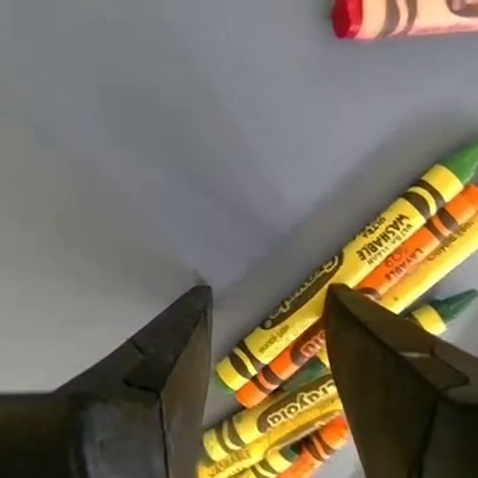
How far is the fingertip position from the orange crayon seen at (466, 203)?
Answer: 0.054 m.
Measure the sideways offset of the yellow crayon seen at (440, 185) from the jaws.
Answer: My estimate is 0.039 m right.
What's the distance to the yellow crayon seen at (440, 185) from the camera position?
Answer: The camera is 0.098 m from the yellow crayon seen at (440, 185).
